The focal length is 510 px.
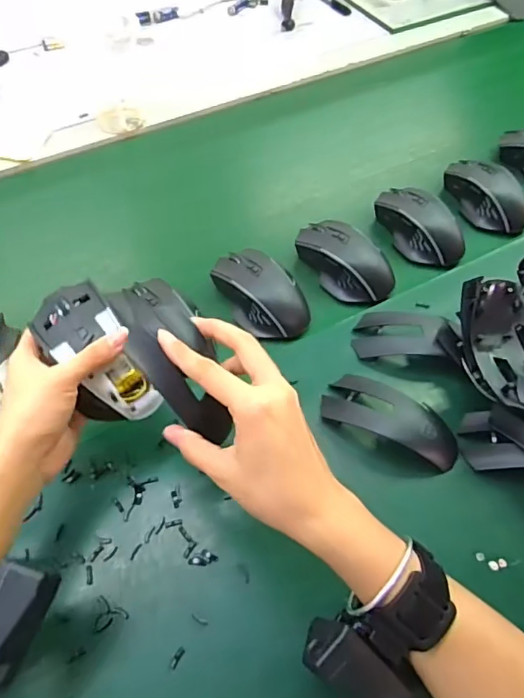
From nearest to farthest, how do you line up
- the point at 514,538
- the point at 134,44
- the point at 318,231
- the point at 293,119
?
the point at 514,538 → the point at 318,231 → the point at 293,119 → the point at 134,44

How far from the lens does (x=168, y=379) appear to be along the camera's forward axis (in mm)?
338

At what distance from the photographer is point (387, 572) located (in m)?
0.31

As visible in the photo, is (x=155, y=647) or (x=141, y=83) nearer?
(x=155, y=647)

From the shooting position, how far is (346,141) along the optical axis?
72.8 cm

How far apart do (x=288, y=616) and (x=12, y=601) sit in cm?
18.3

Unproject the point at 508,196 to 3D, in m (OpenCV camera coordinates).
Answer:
(0.281, -0.173, 0.584)

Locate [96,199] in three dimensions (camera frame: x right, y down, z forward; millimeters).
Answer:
(-271, -245, 841)

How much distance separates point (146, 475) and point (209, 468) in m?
0.12

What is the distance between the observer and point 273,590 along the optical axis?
37.7cm

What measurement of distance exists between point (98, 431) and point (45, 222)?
51.8 centimetres

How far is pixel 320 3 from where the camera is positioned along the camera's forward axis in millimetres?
904

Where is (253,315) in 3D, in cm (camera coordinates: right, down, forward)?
(-0.8, -3.3, 50.7)

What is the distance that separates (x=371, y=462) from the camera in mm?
436

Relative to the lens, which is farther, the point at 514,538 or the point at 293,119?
the point at 293,119

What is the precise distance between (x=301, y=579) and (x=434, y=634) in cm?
10.6

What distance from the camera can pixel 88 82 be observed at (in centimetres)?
78.3

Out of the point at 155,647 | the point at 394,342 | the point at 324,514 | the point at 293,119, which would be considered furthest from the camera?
the point at 293,119

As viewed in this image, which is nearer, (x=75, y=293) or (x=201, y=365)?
(x=201, y=365)

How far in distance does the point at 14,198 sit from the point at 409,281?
60.4 cm

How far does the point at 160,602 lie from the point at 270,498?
14.0 cm

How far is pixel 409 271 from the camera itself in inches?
22.96

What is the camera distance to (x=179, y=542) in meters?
0.40
